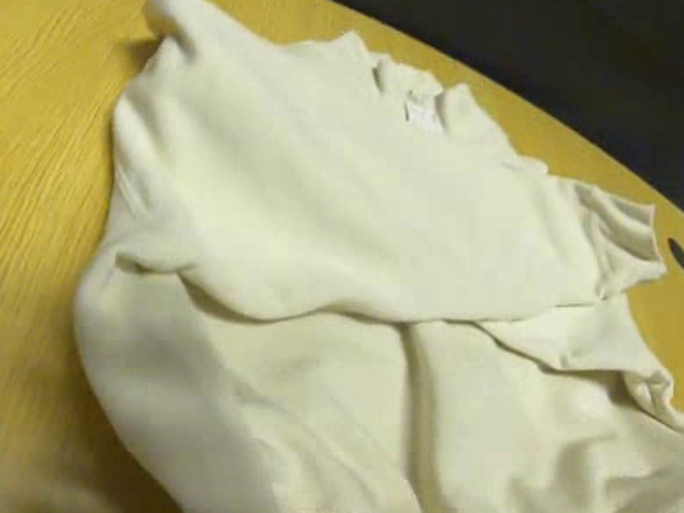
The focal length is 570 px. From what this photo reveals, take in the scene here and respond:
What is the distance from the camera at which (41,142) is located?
0.838 feet

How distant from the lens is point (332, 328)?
266mm

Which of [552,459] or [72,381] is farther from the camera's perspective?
[552,459]

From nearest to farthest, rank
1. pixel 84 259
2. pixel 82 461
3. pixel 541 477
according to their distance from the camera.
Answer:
pixel 82 461 < pixel 84 259 < pixel 541 477

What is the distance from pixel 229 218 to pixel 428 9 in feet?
1.433

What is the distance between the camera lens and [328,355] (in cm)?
25.5

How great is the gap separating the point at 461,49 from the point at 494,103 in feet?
0.269

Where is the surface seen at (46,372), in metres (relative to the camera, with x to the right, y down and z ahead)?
(-0.115, 0.050, 0.192)

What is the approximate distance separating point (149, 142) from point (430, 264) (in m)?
0.169

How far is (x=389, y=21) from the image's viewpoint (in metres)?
0.572

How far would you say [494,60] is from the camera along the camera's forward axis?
60.7 centimetres

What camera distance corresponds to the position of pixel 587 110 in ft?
2.161

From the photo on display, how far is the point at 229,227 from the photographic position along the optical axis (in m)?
0.262

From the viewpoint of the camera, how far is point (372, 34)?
0.528m

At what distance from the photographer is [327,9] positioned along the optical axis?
51.9 centimetres

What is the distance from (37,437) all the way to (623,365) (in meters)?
0.352

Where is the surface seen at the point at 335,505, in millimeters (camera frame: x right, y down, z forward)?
(0, 105, 191)

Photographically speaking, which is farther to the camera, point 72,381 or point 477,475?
point 477,475

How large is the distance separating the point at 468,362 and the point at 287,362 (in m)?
0.105

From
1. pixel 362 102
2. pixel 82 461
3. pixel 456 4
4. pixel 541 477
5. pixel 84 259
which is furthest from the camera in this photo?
pixel 456 4

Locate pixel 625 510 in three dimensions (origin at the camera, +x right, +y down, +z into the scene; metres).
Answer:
(0.165, 0.152, 0.252)

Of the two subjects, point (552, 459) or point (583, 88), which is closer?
point (552, 459)

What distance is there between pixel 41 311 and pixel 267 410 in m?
0.105
